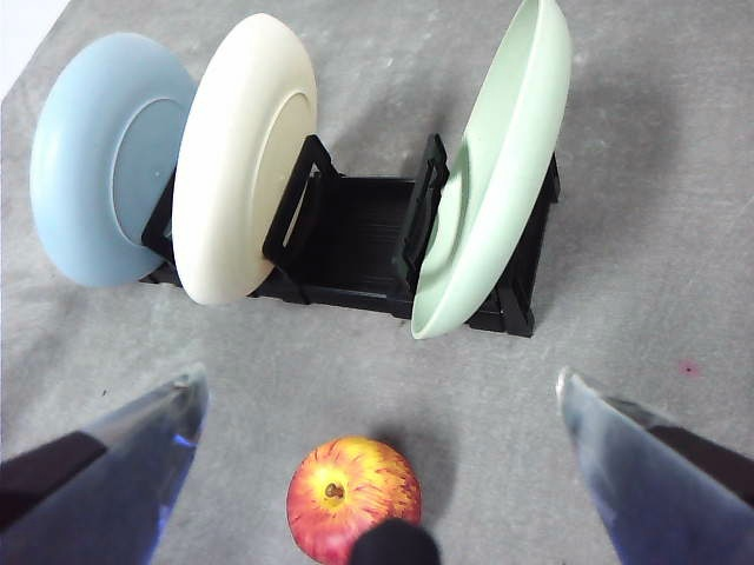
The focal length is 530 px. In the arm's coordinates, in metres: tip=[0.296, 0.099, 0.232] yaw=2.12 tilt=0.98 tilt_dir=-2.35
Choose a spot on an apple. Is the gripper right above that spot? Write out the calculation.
Apple: at (350, 496)
Spot straight below the gripper: (507, 517)
Offset right in the picture: about -0.073 m
Offset up in the picture: about 0.005 m
Picture right, in the arm's axes = (cos(yaw), sin(yaw)) = (cos(2.12), sin(2.12)) = (-0.522, 0.853)
Picture up, in the arm's axes = (-sin(yaw), cos(yaw)) = (-0.853, -0.522)
Move = offset right * picture right + offset up * picture up = -0.073 * (-0.522, 0.853) + 0.005 * (-0.853, -0.522) = (0.034, -0.065) m
Goal = tip + move = (0.296, 0.099) + (0.034, -0.065) = (0.330, 0.034) m
Distance to move = sqrt(0.034^2 + (-0.065)^2) = 0.073 m
Lined up (within 0.02 m)? 0.073 >= 0.02, so no
